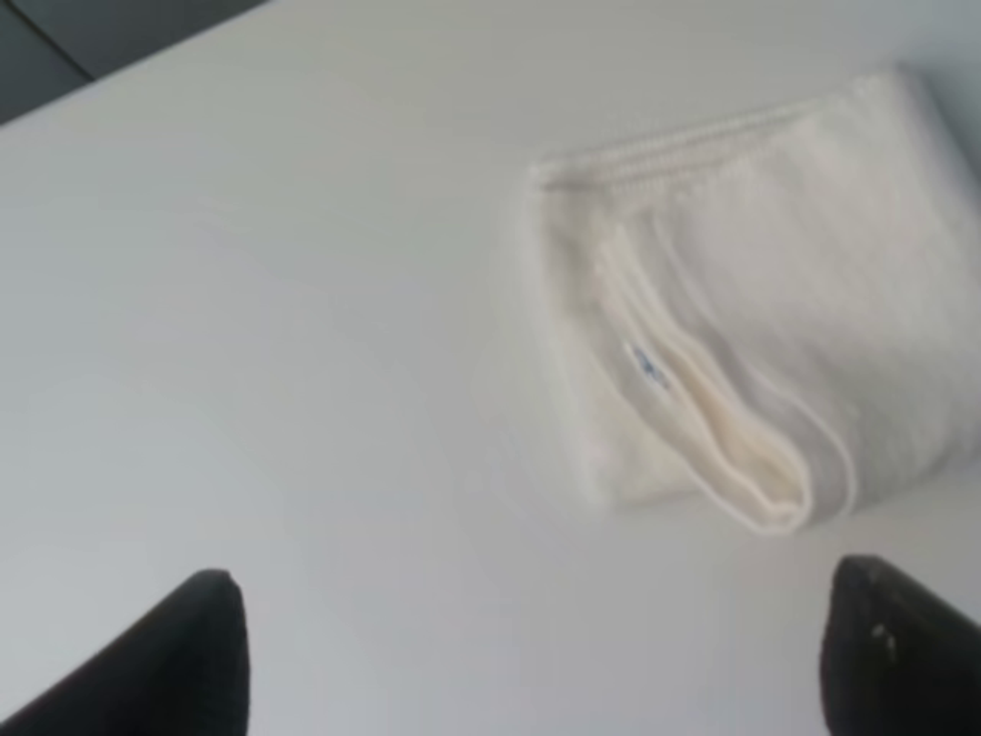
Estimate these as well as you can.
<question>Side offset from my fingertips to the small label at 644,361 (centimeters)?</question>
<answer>About 6.4 centimeters to the right, I think.</answer>
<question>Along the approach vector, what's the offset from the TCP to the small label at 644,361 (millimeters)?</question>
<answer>286 millimeters or so.</answer>
